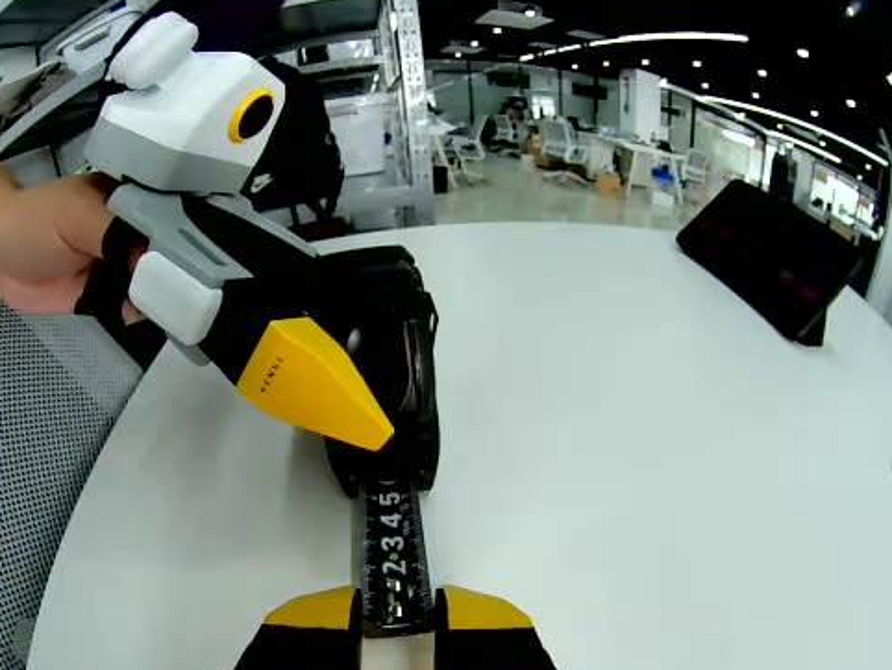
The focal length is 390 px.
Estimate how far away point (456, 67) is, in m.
3.953
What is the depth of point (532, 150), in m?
4.044
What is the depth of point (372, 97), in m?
0.834
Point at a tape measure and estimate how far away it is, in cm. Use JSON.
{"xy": [391, 561], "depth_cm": 11.7}
